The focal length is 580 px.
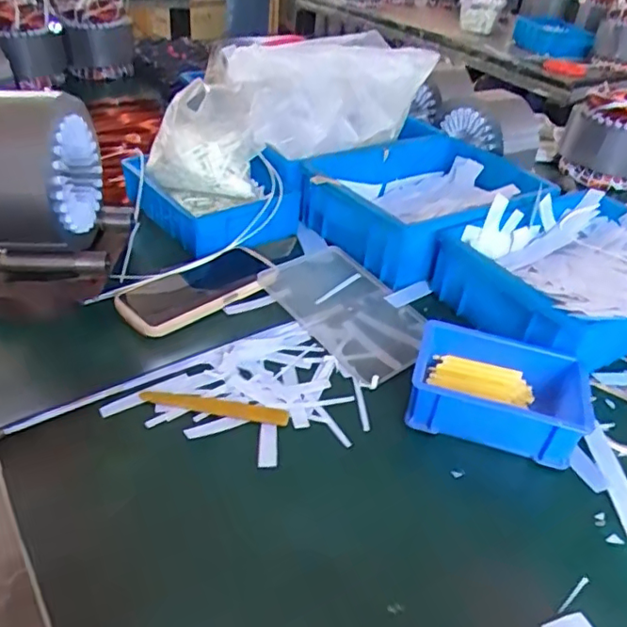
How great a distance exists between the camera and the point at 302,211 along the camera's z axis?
0.735m

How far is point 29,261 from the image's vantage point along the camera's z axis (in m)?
0.579

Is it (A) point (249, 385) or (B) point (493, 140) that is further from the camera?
(B) point (493, 140)

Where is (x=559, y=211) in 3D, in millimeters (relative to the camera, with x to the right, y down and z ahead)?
(313, -130, 738)

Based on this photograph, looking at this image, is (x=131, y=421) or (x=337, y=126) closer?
(x=131, y=421)

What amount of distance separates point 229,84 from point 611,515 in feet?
2.048

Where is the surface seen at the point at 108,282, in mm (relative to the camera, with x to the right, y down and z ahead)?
(-214, -32, 606)

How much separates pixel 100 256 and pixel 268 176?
0.276 metres

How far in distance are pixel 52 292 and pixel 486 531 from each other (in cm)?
46.0

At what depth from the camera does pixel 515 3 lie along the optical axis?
6.252 feet

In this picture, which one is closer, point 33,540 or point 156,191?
point 33,540

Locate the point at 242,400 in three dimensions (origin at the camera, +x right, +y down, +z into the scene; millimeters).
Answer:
(-64, 78, 524)

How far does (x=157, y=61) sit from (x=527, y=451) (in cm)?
116.0

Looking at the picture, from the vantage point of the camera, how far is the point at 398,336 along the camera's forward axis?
61.8 centimetres

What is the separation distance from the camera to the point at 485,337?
21.74 inches

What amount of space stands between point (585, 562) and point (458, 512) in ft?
0.311

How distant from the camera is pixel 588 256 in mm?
648

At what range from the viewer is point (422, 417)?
501 millimetres

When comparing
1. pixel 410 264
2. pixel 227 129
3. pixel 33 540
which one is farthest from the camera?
pixel 227 129

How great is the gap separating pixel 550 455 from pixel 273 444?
0.233m

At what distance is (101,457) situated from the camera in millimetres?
464

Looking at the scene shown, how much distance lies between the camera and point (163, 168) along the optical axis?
72.4cm

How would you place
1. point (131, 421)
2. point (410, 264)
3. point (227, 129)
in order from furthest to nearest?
point (227, 129), point (410, 264), point (131, 421)
